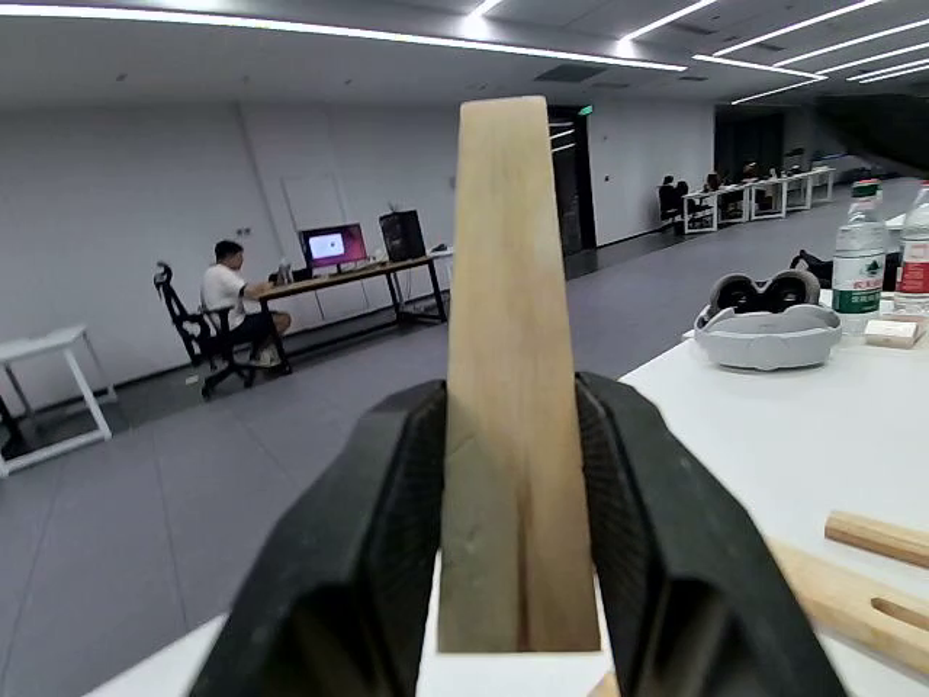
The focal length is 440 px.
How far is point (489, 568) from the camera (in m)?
0.081
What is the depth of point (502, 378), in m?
0.094
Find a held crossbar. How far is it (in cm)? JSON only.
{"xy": [508, 262], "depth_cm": 10.6}
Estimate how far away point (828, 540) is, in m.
0.333
